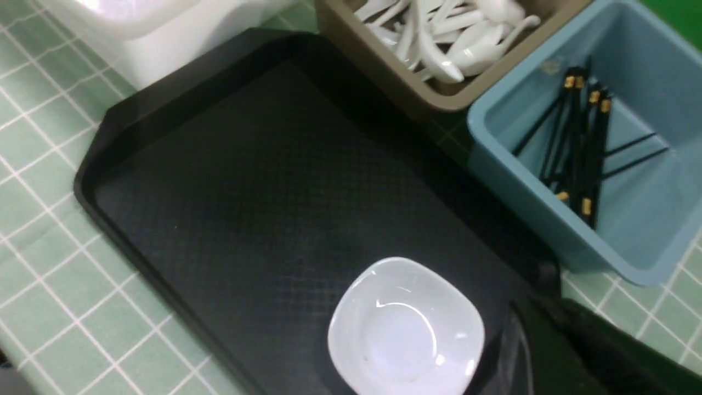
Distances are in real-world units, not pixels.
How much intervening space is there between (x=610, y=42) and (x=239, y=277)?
1.657 ft

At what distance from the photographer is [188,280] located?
43.6cm

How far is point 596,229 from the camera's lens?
1.793 feet

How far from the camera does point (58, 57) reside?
1.625 ft

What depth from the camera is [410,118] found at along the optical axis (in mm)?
530

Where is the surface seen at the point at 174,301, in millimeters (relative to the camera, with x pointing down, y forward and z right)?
(80, 420, -157)

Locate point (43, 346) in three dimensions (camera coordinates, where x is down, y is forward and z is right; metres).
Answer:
(0.110, 0.394, -0.251)

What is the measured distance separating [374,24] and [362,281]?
30.7cm

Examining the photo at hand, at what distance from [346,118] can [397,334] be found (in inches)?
9.18

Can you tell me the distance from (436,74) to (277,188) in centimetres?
21.5

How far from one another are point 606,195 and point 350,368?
35.9 centimetres

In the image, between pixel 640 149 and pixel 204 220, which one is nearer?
pixel 204 220

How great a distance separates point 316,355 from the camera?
433 mm

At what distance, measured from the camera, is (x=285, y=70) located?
1.782 ft

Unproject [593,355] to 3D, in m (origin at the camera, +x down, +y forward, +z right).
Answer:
(0.026, 0.086, 0.040)

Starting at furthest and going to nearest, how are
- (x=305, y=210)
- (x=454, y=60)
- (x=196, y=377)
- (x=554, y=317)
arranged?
1. (x=454, y=60)
2. (x=305, y=210)
3. (x=196, y=377)
4. (x=554, y=317)

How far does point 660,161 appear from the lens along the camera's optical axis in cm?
60.8

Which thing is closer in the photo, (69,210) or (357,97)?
(69,210)

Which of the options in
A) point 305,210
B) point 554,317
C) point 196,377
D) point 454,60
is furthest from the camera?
point 454,60

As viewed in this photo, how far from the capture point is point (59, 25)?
509 millimetres

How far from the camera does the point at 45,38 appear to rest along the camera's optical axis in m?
0.50

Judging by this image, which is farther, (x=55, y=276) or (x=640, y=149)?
(x=640, y=149)

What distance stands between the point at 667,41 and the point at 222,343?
0.56m
